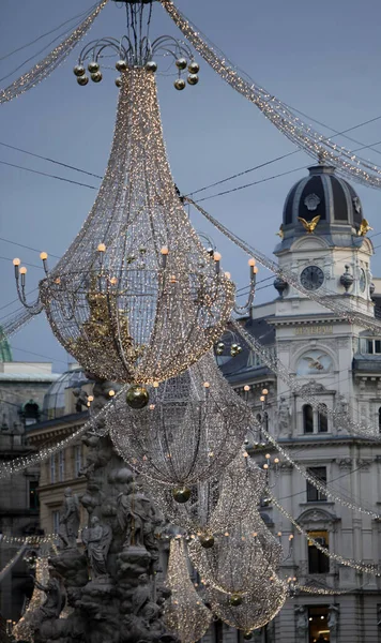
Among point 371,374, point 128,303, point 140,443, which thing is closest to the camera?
point 128,303

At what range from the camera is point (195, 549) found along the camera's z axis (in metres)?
49.0

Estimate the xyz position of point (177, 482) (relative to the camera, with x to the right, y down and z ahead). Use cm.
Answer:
(-23, 281, 3494)

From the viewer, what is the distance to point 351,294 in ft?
252

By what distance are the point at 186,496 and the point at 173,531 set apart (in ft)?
133

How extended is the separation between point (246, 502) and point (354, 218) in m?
36.2

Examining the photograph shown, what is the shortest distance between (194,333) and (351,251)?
163 feet

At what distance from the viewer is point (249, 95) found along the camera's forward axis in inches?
1067

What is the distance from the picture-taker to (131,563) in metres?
39.7

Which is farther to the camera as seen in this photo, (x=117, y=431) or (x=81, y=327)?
(x=117, y=431)

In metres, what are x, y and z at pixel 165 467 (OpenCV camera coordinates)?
(-0.44, 2.54, 34.84)

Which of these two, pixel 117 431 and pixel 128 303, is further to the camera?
pixel 117 431

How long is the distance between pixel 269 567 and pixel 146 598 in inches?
267

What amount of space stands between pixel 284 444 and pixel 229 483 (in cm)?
3395

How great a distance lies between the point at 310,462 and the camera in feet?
253

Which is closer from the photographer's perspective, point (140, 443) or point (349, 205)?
point (140, 443)

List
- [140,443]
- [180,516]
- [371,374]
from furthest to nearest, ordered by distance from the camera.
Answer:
[371,374] > [180,516] > [140,443]

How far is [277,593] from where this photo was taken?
4744cm

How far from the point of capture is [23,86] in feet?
89.7

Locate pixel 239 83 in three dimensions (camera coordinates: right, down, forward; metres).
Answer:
(0.66, -3.23, 27.16)

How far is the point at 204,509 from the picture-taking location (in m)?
42.8

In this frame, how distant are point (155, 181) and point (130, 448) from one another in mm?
9385

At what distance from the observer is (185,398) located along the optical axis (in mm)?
37844
